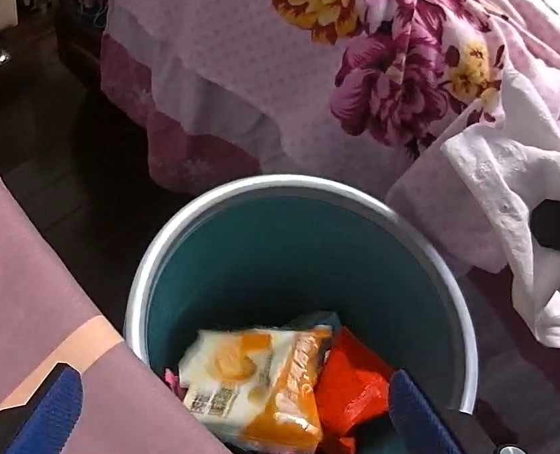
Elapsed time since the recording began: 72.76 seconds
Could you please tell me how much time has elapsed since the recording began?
72.76 seconds have elapsed since the recording began.
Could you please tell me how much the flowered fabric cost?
Sorry, the photo can't tell me its price.
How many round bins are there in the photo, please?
Just one.
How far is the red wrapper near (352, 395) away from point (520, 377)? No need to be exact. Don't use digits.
eight inches
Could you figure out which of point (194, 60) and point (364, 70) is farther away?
point (194, 60)
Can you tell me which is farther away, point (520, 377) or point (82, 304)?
point (520, 377)
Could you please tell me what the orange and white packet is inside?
A round bin with a teal interior.
